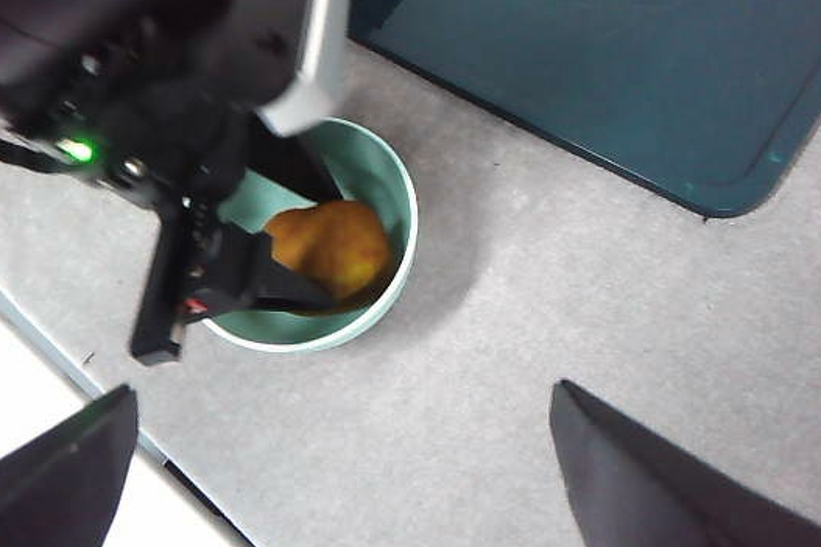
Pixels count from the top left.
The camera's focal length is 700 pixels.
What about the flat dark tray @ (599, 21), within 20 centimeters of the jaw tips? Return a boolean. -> False
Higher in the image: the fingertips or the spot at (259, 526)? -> The fingertips
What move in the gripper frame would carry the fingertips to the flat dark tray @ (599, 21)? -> Right: 14.0 centimeters, up: 4.2 centimeters, forward: 30.1 centimeters
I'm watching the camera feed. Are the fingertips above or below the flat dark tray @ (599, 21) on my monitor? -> Below
